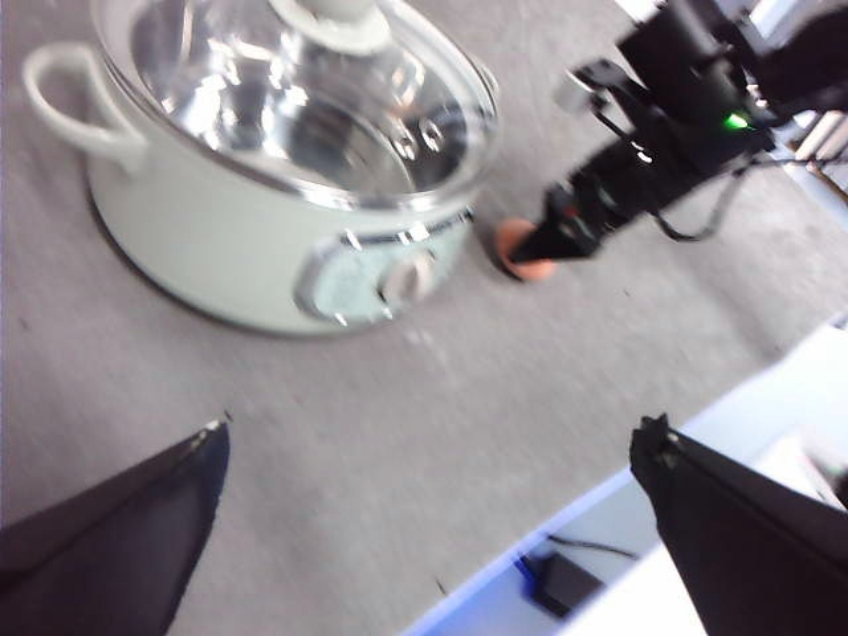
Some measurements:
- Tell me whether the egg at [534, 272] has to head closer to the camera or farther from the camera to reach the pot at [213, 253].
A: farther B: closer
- B
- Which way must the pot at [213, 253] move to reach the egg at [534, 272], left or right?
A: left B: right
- B
